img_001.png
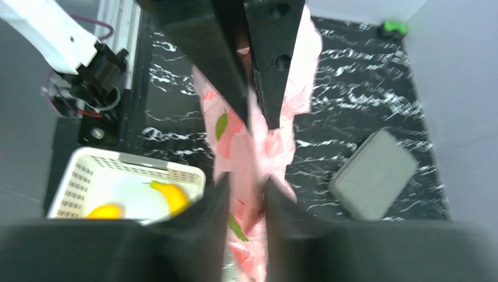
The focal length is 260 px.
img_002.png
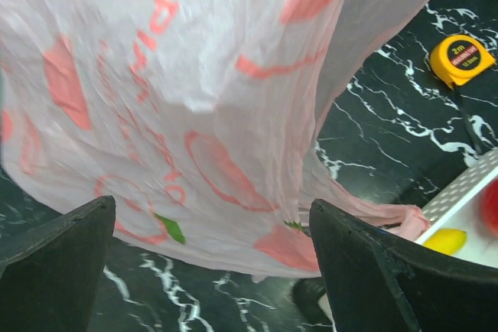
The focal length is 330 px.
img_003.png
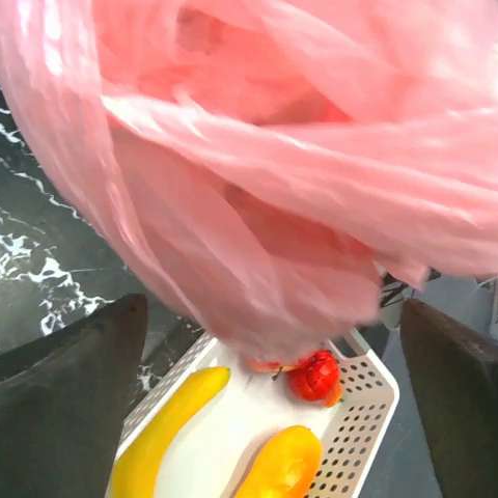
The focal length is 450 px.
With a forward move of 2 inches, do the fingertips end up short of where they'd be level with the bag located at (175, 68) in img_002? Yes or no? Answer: no
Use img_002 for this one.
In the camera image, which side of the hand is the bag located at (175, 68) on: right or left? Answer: left
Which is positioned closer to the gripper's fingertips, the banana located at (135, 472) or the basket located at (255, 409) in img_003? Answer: the banana
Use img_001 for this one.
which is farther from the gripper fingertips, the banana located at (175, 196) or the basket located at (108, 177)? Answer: the basket
